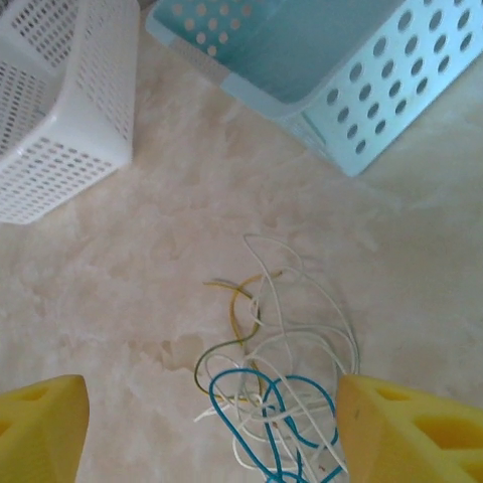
the white basket seen at x=41, y=128 camera distance - 30.7 cm.
the white basket seen at x=41, y=128 side relative to gripper (left/right) - Left.
